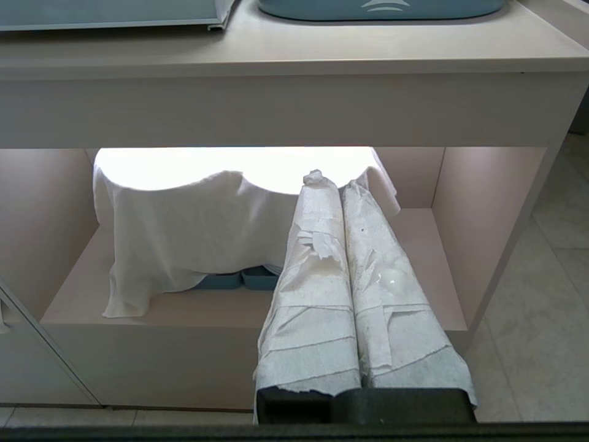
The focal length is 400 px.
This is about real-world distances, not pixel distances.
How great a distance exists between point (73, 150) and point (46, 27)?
46.9cm

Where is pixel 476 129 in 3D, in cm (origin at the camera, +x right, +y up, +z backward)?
(21.5, 10.8, -46.4)

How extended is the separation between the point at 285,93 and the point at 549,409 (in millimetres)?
1069

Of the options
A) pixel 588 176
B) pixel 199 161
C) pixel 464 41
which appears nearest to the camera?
pixel 464 41

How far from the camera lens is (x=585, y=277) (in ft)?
4.188

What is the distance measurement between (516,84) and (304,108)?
23.2 centimetres

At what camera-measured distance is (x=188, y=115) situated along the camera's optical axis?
18.64 inches

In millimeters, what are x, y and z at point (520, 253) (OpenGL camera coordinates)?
(784, -111, -1357)

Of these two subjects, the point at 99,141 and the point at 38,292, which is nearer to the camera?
the point at 99,141

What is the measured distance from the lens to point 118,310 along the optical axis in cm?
80.0

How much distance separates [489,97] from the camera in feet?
1.429

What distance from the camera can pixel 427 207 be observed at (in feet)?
3.244

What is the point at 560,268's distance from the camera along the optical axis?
4.282ft

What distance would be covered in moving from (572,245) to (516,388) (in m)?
0.624

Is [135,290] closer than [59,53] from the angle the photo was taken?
No

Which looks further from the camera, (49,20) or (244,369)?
(244,369)

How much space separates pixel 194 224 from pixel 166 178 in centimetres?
9.4

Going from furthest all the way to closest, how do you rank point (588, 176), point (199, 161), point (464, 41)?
point (588, 176)
point (199, 161)
point (464, 41)

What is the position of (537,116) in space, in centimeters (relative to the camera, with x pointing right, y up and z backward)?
(27.9, 12.0, -44.9)

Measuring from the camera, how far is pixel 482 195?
0.667 meters

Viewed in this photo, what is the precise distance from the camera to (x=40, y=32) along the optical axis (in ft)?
1.675

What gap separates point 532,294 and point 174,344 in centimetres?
108.7

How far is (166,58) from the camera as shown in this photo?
17.29 inches
